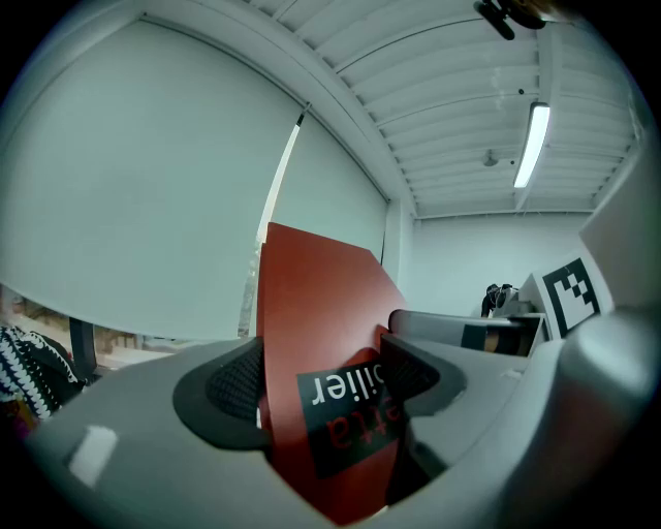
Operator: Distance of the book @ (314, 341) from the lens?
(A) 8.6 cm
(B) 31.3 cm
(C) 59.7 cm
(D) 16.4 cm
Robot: (A) 8.6 cm
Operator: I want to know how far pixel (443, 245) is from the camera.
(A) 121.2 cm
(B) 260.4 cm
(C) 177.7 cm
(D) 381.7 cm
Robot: (B) 260.4 cm
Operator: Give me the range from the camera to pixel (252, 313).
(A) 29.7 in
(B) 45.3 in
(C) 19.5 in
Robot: (A) 29.7 in
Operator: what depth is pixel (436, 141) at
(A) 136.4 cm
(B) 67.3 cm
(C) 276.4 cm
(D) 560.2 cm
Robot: (A) 136.4 cm
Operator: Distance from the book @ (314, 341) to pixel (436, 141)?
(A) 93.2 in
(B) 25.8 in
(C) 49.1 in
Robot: (A) 93.2 in
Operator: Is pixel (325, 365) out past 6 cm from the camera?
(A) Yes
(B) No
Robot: (A) Yes
